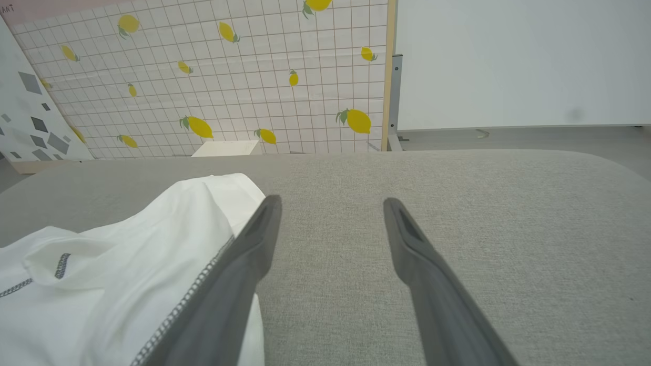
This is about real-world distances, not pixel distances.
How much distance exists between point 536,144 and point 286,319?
130.9 centimetres

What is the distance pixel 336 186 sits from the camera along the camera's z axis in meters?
0.34

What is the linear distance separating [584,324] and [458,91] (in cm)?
97.1

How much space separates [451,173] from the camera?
1.143 feet

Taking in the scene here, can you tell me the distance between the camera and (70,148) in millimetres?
1094

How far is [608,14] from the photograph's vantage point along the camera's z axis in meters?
0.78

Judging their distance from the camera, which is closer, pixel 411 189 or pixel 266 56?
pixel 411 189

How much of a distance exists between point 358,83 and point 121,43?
780mm

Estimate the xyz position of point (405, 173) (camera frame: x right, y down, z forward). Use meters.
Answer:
(0.110, -0.013, 0.356)

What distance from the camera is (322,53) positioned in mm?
775

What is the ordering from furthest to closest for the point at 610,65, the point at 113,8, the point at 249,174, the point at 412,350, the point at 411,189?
the point at 610,65, the point at 113,8, the point at 249,174, the point at 411,189, the point at 412,350

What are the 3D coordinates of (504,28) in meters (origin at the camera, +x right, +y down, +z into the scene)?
(0.598, -0.517, 0.840)

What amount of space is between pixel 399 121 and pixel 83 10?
1.15 meters

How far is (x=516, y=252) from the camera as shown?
0.24 m

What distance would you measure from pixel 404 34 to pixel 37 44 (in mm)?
1275

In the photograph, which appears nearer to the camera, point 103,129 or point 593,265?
point 593,265

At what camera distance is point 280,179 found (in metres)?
0.37

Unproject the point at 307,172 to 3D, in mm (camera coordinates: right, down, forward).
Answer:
(-25, -15, 377)

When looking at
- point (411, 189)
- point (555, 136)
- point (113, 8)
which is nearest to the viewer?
point (411, 189)

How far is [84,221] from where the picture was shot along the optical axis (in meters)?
0.32

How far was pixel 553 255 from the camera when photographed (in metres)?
0.23

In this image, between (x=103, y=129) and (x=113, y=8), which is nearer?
(x=113, y=8)

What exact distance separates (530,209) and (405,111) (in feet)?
2.75
